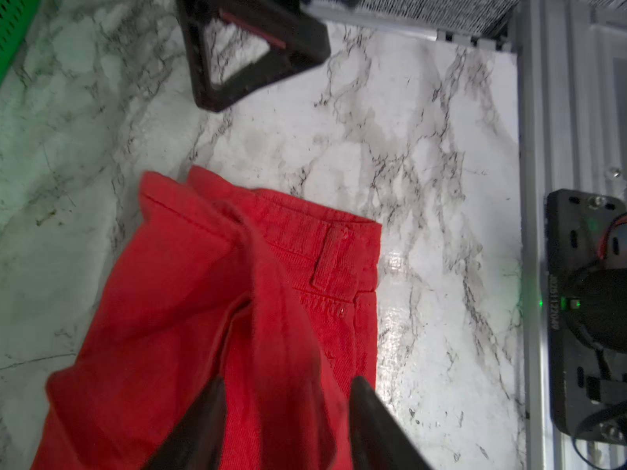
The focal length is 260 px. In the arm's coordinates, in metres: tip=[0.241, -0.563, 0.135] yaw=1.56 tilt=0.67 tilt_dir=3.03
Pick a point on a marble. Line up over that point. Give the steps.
Marble: pixel (384, 136)
Where the gripper would land: (270, 338)
Offset right in the image: about 0.104 m
Offset up in the image: about 0.168 m
Image right, in the arm's axes = (cos(yaw), sin(yaw)) = (cos(1.56), sin(1.56)) = (0.011, 1.000)
Image up, in the arm's axes = (-sin(yaw), cos(yaw)) = (-1.000, 0.011)
Move = offset right * image right + offset up * image up = 0.104 * (0.011, 1.000) + 0.168 * (-1.000, 0.011) = (-0.167, 0.106) m
Target = tip + move = (0.241, -0.563) + (-0.167, 0.106) = (0.074, -0.457) m
Distance to move = sqrt((-0.167)^2 + 0.106^2) = 0.198 m
Lined up to begin with (within 0.02 m)? 0.198 >= 0.02, so no
